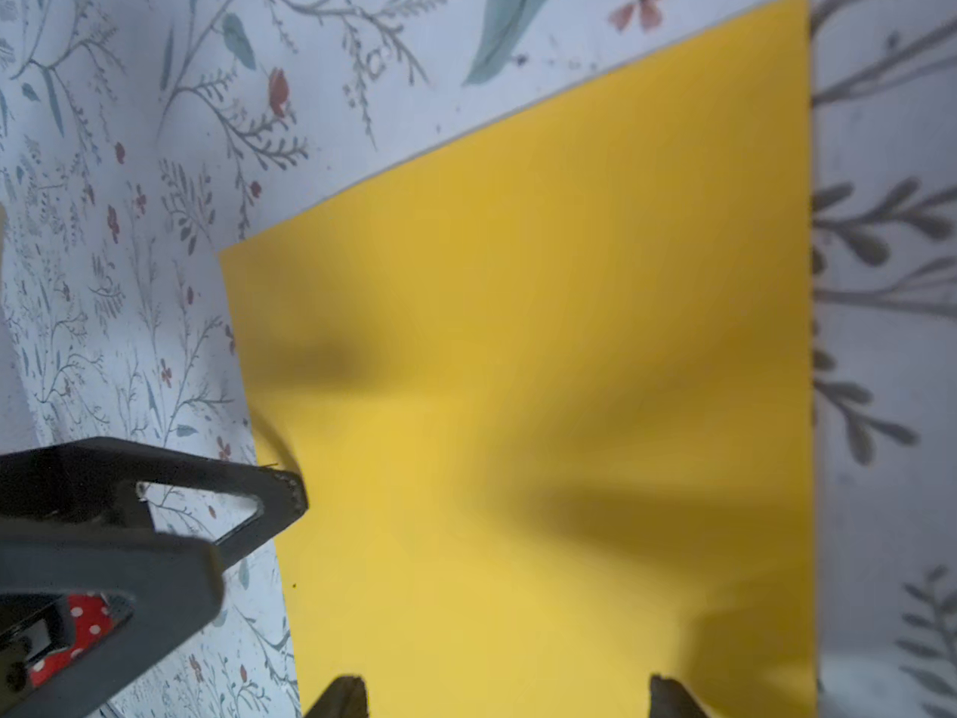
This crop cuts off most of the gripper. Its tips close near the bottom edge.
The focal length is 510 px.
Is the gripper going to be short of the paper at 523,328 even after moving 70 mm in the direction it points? nope
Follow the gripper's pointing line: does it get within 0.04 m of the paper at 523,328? nope
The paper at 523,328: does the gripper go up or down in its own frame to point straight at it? up
